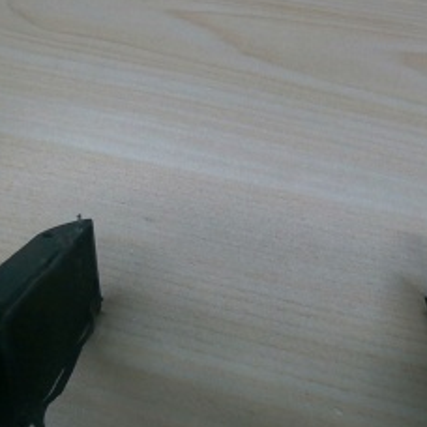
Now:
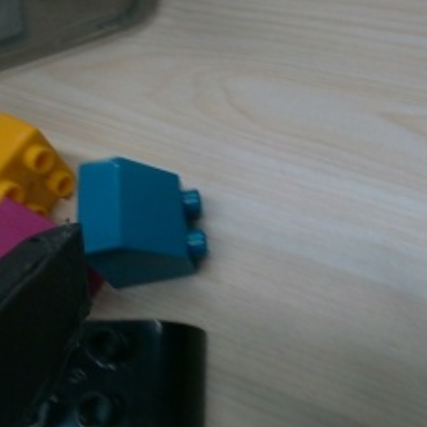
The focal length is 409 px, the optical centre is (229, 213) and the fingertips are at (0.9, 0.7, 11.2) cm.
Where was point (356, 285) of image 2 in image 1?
[120, 166]
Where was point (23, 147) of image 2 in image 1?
out of view
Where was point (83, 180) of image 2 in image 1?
out of view
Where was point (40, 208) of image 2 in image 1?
out of view
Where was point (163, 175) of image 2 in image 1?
out of view
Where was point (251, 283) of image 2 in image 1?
[4, 175]
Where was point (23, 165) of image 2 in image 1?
out of view
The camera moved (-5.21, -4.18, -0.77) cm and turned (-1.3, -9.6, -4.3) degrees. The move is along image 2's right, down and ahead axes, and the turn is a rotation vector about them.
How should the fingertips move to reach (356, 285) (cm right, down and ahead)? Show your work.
In image 1: (120, 166)
Lens distortion: small
Corrected for the turn = (120, 166) rotated by (1.3, 9.6, 4.3) degrees = (195, 153)
Parallax in x = 195 - 356 = -161 px
Pixels from centre = 195 - 229 = -34 px
Depth = (focal length × move right - pixels from centre × move ahead) / parallax = (409 × (-5.21) - (-34) × (-0.77)) / (-161) = (-2130.89 - 26.18) / (-161) = -2157.07 / (-161) = 13.4 cm
Right of the camera = (x - centre x) × depth / focal length = (356 - 229) × 13.4 / 409 = 4.2 cm
Down from the camera = (y - centre y) × depth / focal length = (285 - 213) × 13.4 / 409 = 2.4 cm
Offset = (right, down, depth) - fingertips = (4.2, 2.4, 13.4) - (0.9, 0.7, 11.2) = (3.3, 1.7, 2.2) cm
Would the fingertips close on that exact spot? no
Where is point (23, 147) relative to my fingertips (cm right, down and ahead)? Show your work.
In image 1: out of view, so can't triangulate
Estimated depth ≈ 13.7 cm
Right of the camera = (x - centre x) × depth / focal length = (23 - 229) × 13.7 / 409 = -6.9 cm
Down from the camera = (y - centre y) × depth / focal length = (147 - 213) × 13.7 / 409 = -2.2 cm
Offset = (right, down, depth) - fingertips = (-6.9, -2.2, 13.7) - (0.9, 0.7, 11.2) = (-7.8, -2.9, 2.5) cm
Would the fingertips close on that exact spot? no
